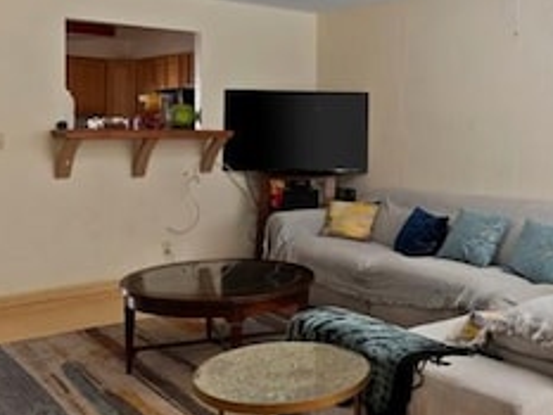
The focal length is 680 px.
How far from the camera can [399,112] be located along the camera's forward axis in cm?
550

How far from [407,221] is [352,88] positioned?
5.79 feet

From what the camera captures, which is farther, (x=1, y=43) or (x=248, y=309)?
(x=1, y=43)

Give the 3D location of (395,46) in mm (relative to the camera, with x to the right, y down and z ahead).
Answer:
(992, -1333, 5474)

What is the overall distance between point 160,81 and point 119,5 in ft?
8.22

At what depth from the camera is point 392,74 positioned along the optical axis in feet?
18.2

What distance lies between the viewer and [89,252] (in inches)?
218

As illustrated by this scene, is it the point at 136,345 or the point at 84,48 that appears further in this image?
the point at 84,48

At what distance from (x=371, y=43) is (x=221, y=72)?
129 cm

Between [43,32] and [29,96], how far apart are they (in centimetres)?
47

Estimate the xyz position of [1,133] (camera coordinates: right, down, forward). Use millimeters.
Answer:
(-1816, -526, 5118)

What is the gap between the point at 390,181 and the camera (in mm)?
5670

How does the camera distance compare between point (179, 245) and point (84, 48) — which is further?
point (84, 48)

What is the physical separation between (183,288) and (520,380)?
231 centimetres

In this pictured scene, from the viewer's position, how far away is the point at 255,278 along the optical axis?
390 centimetres

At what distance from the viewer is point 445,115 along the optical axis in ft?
16.6

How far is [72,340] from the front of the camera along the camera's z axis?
4377 mm

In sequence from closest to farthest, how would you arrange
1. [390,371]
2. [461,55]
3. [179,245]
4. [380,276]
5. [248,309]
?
[390,371] < [248,309] < [380,276] < [461,55] < [179,245]

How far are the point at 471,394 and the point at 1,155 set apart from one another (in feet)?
13.9

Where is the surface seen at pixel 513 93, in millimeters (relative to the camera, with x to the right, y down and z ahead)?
(1655, -793, 4501)

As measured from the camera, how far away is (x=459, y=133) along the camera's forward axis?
195 inches

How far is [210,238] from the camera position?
6.08 metres

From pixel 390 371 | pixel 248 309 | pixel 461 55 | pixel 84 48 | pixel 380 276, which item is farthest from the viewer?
pixel 84 48
